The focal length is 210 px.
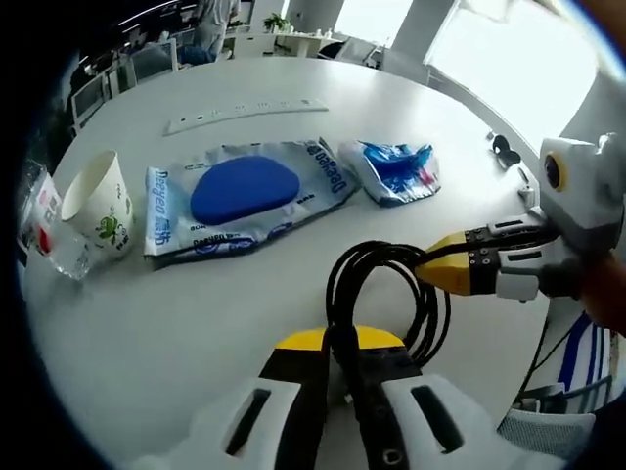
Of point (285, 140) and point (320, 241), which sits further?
point (285, 140)

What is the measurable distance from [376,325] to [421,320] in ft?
0.122

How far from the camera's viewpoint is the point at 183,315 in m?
0.120

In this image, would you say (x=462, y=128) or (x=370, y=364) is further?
(x=462, y=128)

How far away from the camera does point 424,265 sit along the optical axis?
0.476ft

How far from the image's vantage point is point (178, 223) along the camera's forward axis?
14.3cm

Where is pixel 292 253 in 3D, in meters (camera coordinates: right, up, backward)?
(-0.034, -0.010, -0.172)

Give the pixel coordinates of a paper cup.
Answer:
(98, 201)

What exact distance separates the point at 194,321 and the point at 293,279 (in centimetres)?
8.8

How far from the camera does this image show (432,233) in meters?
0.231

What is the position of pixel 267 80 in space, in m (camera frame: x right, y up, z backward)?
(-0.160, 0.390, -0.374)

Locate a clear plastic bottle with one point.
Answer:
(44, 225)

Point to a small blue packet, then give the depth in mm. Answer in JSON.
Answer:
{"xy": [396, 171], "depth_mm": 250}

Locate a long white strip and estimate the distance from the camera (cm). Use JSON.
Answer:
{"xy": [245, 113], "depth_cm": 27.1}

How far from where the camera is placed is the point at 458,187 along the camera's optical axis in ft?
1.028

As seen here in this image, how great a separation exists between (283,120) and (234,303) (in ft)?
0.894

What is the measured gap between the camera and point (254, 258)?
0.161 m

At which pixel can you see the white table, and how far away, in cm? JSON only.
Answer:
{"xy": [196, 313], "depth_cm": 12.4}

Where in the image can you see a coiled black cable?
(386,279)

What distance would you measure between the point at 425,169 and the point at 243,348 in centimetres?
31.7

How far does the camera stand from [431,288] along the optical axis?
15.9cm

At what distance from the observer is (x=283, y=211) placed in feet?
0.599

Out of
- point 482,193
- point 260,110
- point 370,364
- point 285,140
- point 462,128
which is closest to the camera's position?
point 370,364
